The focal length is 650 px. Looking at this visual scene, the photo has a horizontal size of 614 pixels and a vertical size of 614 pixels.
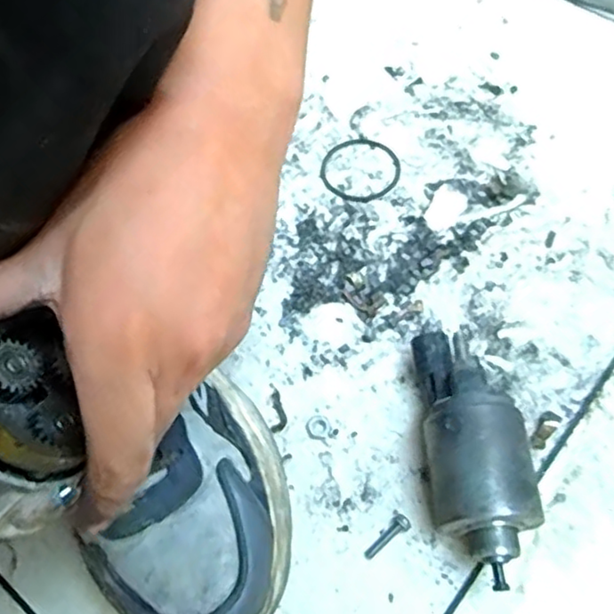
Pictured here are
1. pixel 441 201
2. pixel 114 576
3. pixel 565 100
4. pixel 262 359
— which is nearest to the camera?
pixel 114 576

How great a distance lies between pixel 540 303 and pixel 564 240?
0.056 m

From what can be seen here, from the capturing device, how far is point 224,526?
1.036 feet

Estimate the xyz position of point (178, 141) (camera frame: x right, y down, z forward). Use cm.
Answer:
(-4.0, -5.2, 20.4)

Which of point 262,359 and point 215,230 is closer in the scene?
point 215,230

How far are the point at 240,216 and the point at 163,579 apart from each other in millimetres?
187

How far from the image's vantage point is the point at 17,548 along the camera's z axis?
0.356 meters

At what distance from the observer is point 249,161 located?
21.4cm

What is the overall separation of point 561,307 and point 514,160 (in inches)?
4.94

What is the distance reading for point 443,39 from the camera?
55.2 cm

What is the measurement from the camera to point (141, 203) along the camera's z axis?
0.658ft

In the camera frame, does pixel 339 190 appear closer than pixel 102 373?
No

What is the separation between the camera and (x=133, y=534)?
305 mm

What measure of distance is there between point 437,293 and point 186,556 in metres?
0.225

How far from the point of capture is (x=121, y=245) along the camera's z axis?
197 mm

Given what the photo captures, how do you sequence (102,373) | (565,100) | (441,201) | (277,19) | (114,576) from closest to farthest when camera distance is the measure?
(102,373), (277,19), (114,576), (441,201), (565,100)

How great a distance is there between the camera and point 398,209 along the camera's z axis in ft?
1.517

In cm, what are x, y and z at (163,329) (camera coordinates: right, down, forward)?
(-4.3, 0.7, 19.4)

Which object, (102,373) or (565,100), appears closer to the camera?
(102,373)

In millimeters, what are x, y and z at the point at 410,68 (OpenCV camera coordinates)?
(84, -194, 534)

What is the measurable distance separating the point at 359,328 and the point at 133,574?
0.194 meters

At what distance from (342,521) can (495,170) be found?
27.5 centimetres

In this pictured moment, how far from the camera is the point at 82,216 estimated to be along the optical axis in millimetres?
204
